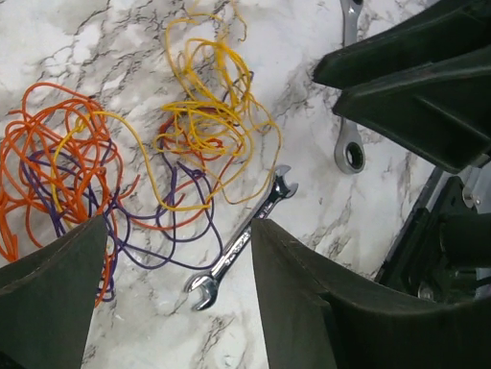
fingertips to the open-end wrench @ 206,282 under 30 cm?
yes

